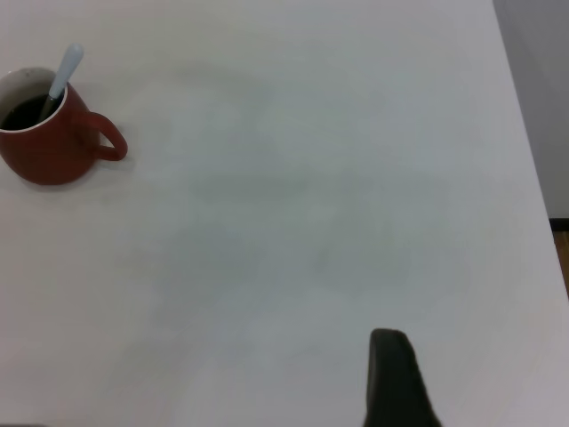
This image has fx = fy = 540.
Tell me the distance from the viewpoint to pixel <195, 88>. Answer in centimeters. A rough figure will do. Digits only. 63
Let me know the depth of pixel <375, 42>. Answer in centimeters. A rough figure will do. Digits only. 67
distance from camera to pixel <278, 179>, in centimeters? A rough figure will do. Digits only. 57
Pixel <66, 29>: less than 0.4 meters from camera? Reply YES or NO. NO
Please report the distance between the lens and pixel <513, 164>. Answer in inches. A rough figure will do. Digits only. 23
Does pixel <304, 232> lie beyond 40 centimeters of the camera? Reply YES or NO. YES
